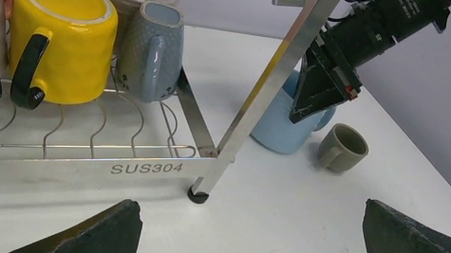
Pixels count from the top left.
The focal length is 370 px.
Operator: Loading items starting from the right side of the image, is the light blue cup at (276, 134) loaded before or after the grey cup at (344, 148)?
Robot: after
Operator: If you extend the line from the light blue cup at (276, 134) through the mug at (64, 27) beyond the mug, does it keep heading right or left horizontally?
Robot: left
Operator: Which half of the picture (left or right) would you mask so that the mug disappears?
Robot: left
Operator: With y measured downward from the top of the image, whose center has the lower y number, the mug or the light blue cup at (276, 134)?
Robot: the mug
